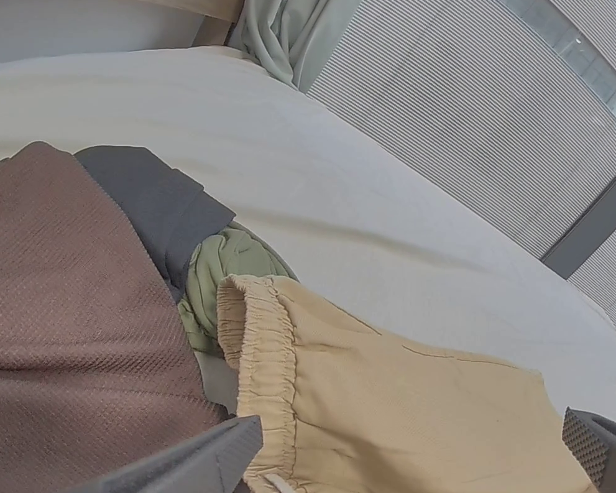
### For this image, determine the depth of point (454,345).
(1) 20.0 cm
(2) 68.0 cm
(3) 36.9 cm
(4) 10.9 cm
(3)

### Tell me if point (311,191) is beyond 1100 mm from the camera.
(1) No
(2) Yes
(1)

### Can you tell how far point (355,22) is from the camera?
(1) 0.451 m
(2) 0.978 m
(2)

